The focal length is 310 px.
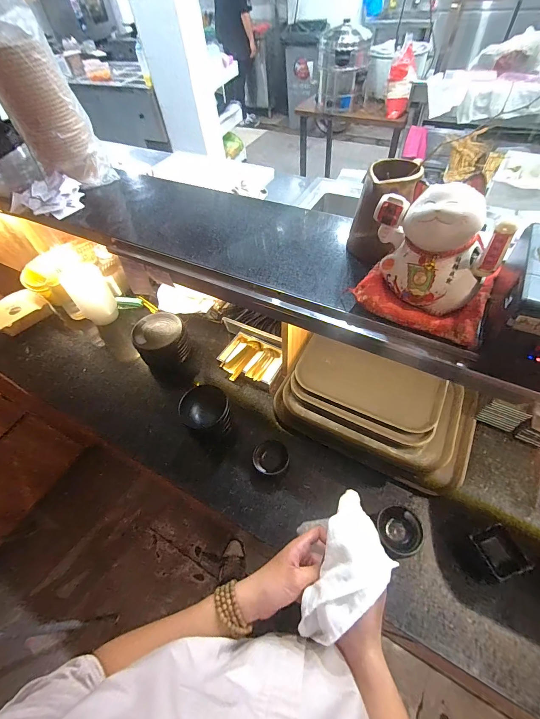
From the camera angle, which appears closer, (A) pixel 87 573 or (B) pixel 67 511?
(A) pixel 87 573

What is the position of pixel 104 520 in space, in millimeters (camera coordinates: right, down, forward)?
(-805, 782, 1502)

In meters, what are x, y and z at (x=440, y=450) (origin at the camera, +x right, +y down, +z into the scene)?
(0.374, 0.199, 0.679)

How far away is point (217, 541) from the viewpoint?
4.462ft

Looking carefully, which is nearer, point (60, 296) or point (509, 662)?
point (509, 662)

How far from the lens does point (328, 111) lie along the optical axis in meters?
2.161

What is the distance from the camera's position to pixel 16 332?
1061 millimetres

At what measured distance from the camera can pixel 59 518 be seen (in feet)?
5.390

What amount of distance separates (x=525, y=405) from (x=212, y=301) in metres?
0.819

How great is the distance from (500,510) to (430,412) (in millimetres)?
225

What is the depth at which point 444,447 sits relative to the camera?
68.2cm

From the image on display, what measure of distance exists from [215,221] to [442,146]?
207.3cm

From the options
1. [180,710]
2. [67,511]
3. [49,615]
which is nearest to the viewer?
[180,710]

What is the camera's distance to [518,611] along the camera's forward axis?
53.0 centimetres

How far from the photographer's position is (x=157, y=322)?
0.864 metres

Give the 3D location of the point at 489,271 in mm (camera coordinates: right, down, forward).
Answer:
(317, -128, 447)

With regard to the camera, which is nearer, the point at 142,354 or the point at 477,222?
the point at 477,222

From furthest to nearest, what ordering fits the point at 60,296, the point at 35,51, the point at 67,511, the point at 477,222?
1. the point at 67,511
2. the point at 60,296
3. the point at 35,51
4. the point at 477,222

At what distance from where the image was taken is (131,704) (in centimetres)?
24.1

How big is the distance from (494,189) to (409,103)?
77.5 cm

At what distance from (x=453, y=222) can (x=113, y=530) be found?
175.1 centimetres

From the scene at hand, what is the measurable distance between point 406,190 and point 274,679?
2.235 ft

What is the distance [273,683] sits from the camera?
32.4 cm
